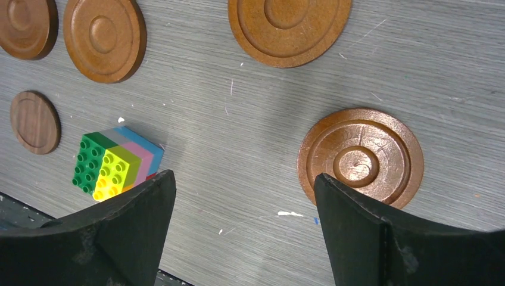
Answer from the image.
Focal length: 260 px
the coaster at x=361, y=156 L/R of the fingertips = right
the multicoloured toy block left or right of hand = left
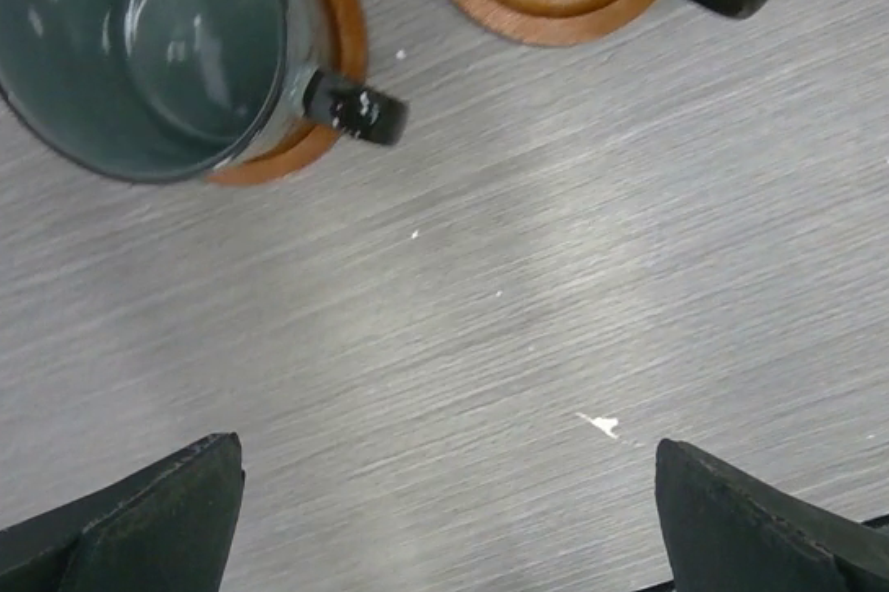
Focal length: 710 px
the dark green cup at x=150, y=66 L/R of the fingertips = left
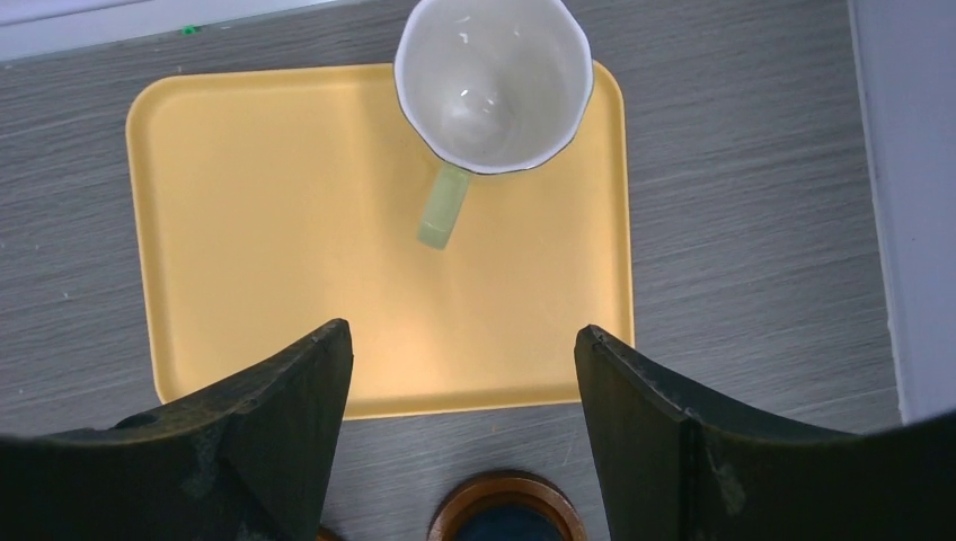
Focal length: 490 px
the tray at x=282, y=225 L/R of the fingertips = left
